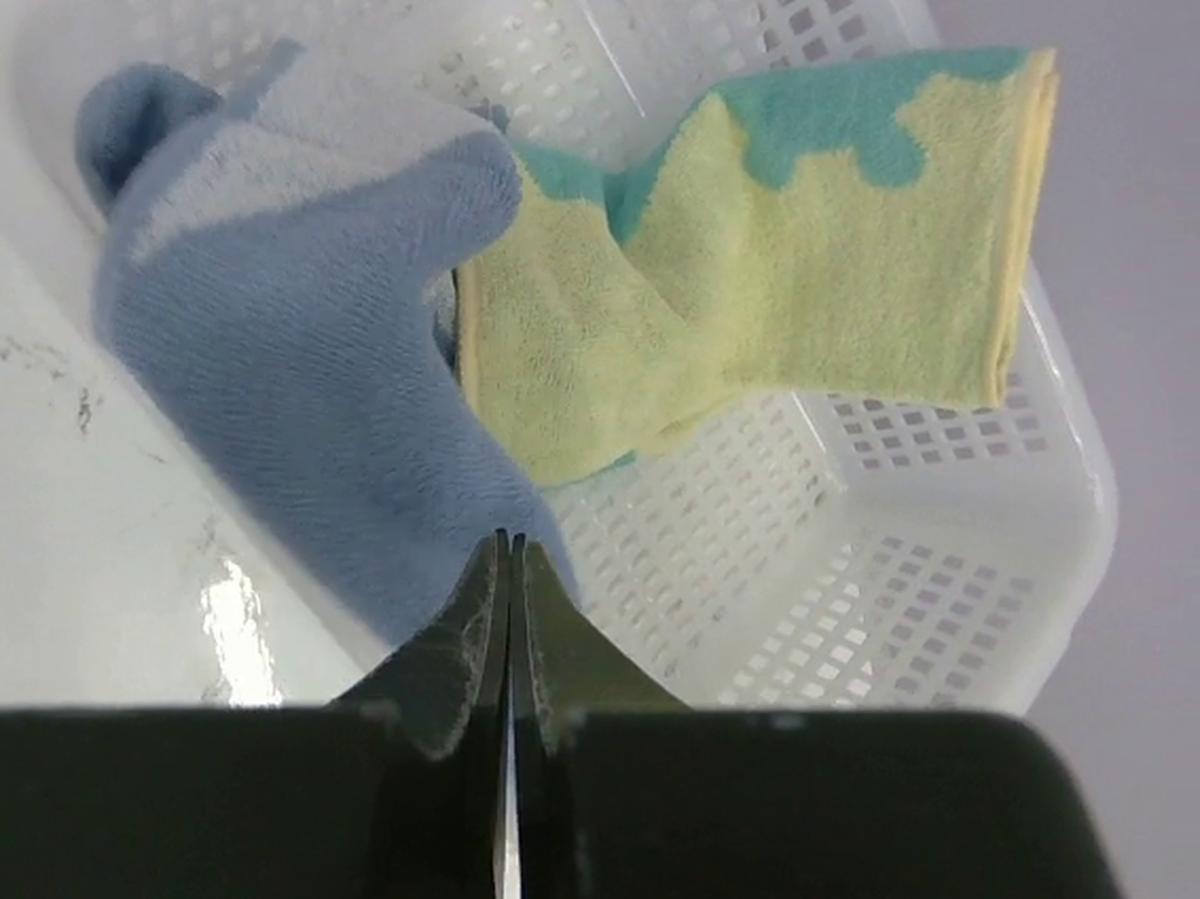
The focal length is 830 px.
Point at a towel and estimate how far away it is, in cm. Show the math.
Location: (822, 231)
Edges: (731, 80), (786, 388)
Apparent size = √((786 − 731)² + (388 − 80)²) = 313 px
Physical size ≈ 11.5 cm
Distance from the camera = focal length × physical size / apparent size = 830 × 11.5 / 313 = 30.5 cm
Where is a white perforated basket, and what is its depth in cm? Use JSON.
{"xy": [830, 548], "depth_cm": 37.9}
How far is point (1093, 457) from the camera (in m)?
0.319
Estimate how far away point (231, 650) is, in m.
0.271
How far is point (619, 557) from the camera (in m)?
0.337
